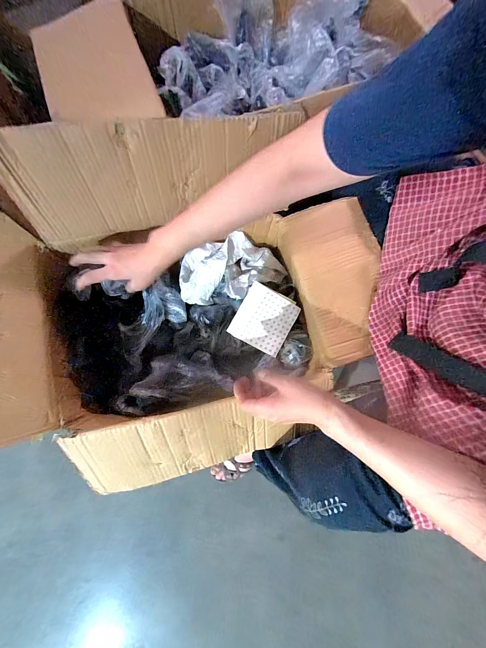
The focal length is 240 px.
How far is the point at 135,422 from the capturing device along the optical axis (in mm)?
393

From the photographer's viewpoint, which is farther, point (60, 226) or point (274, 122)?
point (60, 226)

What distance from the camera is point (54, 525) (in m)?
0.718

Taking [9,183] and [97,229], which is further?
[97,229]

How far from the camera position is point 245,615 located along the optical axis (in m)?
0.708

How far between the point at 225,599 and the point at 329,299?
92.7 centimetres

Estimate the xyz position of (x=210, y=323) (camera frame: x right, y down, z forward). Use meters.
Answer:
(-0.079, -0.002, 0.589)

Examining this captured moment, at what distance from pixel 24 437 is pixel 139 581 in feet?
2.207

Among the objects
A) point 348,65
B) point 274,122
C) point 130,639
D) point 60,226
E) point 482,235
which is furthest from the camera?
point 130,639

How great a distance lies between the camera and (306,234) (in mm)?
499

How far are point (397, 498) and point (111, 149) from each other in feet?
2.090

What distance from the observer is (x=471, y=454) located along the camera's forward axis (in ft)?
0.920

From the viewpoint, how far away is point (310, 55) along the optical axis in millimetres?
489

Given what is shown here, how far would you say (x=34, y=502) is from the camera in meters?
0.748

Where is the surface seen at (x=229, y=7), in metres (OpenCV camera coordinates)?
(-0.028, -0.671, 0.512)

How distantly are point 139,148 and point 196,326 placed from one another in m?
0.360

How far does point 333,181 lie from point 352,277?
0.764ft

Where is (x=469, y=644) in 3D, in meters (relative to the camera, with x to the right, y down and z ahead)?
(0.646, 0.917, 0.690)

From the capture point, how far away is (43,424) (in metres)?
0.375

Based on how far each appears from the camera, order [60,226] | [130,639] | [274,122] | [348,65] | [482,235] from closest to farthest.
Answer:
[482,235]
[274,122]
[60,226]
[348,65]
[130,639]

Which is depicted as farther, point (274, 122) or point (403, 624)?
point (403, 624)

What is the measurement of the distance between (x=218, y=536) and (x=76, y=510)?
0.437 m

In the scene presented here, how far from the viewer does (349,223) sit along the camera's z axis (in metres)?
0.483
